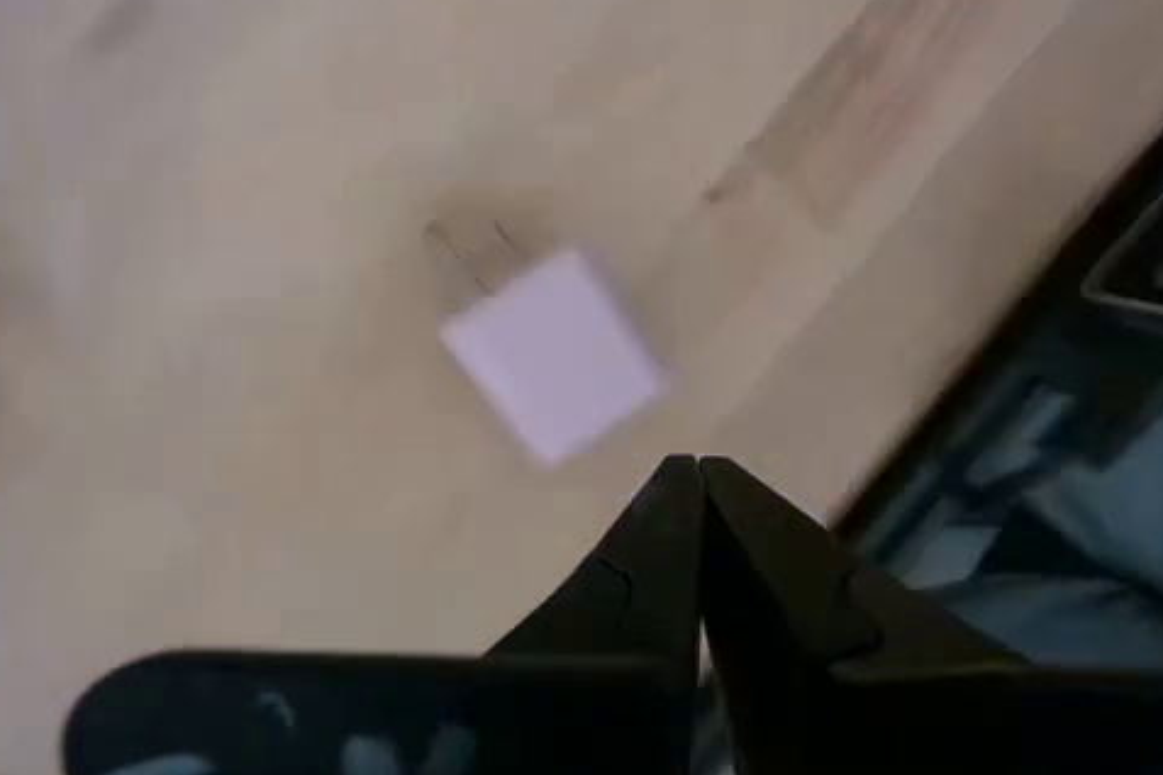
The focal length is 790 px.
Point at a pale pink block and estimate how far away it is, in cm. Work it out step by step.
Position in the image: (552, 357)
Edge pixels: (504, 284), (609, 431)
Span in pixels = √((609 - 504)² + (431 - 284)²) = 181 px
Physical span ≈ 4.3 cm
Depth = focal length × physical span / span in pixels = 790 × 4.3 / 181 = 18.8 cm
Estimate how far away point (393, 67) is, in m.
0.195
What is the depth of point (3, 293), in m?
0.187
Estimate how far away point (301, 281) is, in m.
0.199
